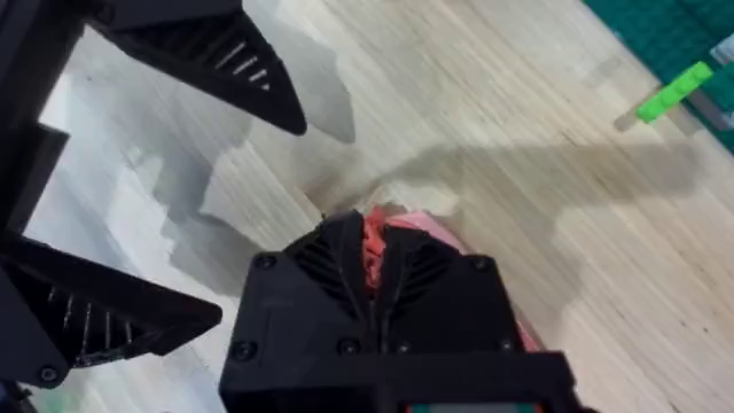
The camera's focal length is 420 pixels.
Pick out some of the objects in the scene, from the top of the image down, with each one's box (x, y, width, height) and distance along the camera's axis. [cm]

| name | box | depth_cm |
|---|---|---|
| green building baseplate | [585, 0, 149, 153] | 23.0 |
| bright green toy brick | [637, 62, 76, 61] | 18.1 |

